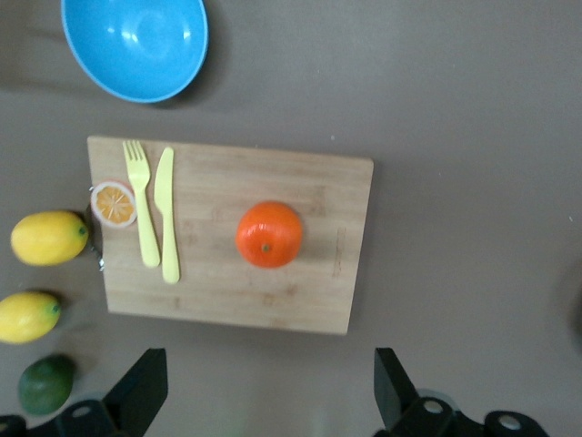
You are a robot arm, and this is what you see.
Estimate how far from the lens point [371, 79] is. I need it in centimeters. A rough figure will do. 38
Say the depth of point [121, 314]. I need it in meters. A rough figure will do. 0.50
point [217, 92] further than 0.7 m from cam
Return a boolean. False
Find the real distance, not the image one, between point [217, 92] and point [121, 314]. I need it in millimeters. 336
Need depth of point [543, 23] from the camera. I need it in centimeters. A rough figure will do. 36
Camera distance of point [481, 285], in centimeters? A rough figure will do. 46
